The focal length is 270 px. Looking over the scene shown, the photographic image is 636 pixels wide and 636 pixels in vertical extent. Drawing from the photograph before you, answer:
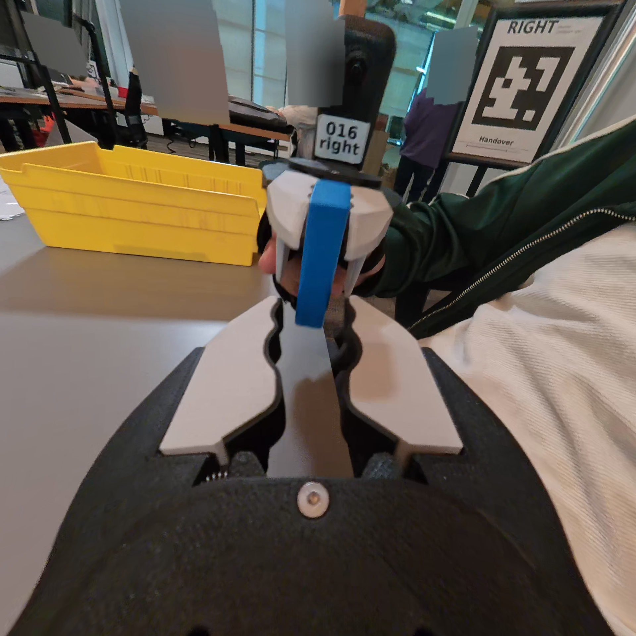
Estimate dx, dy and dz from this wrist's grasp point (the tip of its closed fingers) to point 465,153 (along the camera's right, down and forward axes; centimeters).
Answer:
(41.6, -45.3, 60.7)

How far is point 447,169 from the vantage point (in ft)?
6.716

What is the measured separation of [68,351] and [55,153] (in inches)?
12.79

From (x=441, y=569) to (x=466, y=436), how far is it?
30mm

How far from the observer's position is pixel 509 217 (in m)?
0.333

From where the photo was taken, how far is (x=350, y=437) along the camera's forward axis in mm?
75

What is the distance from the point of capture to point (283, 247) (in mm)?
146

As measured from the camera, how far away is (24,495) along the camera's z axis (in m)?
0.147

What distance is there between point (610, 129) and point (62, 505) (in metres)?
0.574

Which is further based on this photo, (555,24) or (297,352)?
(555,24)

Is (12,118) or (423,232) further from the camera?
(12,118)

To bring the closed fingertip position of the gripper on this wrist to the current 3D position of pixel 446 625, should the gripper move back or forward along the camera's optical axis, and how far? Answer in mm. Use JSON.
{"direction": "back", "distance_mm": 107}

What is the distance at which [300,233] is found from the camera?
113mm

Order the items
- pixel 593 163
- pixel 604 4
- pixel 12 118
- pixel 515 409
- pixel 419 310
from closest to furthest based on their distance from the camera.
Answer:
pixel 515 409
pixel 593 163
pixel 419 310
pixel 604 4
pixel 12 118

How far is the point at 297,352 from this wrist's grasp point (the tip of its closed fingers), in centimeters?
14.1

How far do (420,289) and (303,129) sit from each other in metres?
1.597

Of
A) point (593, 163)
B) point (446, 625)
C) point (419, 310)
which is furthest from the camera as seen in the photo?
point (419, 310)

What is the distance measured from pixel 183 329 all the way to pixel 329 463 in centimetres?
19.3

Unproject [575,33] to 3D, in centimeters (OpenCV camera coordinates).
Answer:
(55.2, -61.0, 57.3)

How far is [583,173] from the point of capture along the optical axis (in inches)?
10.92

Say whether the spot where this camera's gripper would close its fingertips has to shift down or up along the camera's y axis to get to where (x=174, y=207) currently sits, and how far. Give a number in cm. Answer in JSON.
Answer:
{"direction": "up", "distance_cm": 13.0}

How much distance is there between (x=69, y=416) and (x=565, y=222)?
45.8 cm

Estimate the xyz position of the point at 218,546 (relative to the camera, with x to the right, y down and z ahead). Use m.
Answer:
(-0.016, 0.038, 0.044)

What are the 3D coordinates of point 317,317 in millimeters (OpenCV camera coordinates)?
(0, 0, 125)

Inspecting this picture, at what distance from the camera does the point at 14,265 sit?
309mm

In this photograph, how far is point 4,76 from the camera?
4.574 metres
